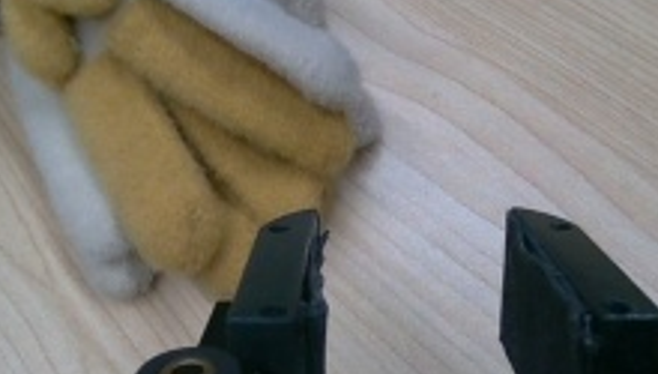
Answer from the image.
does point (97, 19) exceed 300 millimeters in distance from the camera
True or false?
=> false
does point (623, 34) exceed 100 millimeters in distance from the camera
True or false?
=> true
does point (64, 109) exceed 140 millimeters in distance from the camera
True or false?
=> true
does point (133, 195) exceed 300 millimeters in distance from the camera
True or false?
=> false
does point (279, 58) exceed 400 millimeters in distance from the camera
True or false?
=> false
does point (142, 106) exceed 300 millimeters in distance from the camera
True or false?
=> false
